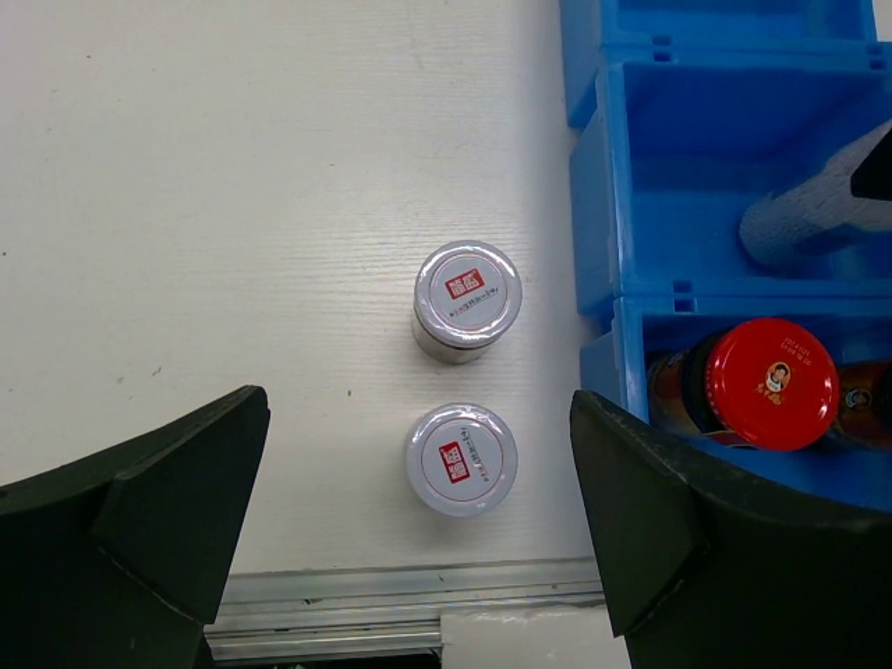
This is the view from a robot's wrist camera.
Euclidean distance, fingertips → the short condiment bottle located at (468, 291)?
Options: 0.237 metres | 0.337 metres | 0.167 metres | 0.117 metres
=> 0.167 metres
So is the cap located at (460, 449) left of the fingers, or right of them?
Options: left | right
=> right
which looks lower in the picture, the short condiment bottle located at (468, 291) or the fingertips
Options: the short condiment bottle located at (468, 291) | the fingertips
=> the fingertips
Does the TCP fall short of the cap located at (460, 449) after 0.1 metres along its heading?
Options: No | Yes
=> No
